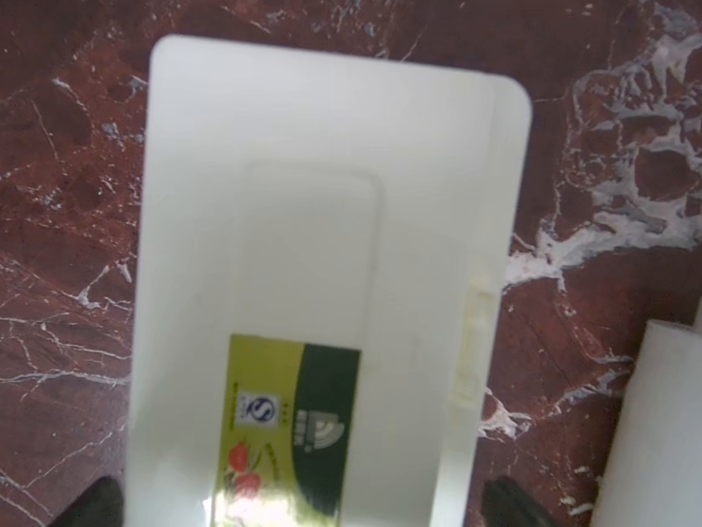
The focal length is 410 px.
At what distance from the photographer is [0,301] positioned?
168 millimetres

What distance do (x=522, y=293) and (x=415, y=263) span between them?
4.43 inches

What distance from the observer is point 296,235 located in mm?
93

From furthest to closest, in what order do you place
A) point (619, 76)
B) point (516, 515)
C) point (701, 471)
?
point (619, 76)
point (701, 471)
point (516, 515)

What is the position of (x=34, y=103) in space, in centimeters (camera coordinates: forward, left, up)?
(16.2, 13.7, 6.4)

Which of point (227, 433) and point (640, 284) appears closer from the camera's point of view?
point (227, 433)

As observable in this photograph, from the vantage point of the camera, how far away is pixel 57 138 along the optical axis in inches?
6.46

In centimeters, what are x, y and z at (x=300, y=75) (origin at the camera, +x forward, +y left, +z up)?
(9.0, 1.2, 3.9)

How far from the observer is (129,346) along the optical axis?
6.93 inches

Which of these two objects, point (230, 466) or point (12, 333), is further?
point (12, 333)

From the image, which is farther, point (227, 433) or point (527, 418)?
point (527, 418)

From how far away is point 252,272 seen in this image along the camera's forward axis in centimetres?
9.2

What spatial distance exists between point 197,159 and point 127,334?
122 mm

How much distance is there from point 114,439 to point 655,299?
25.2 centimetres

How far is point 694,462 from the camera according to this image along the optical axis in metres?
0.16

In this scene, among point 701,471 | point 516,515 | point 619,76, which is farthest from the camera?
point 619,76

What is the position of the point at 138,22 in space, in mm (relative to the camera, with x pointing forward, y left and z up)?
(163, 90, 95)

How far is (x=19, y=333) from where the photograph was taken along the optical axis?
0.559 feet

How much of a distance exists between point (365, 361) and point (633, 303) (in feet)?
0.51

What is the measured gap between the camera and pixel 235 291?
9.2 centimetres

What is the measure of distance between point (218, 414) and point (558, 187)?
6.50 inches

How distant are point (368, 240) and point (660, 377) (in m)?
0.14

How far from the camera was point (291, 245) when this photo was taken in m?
0.09
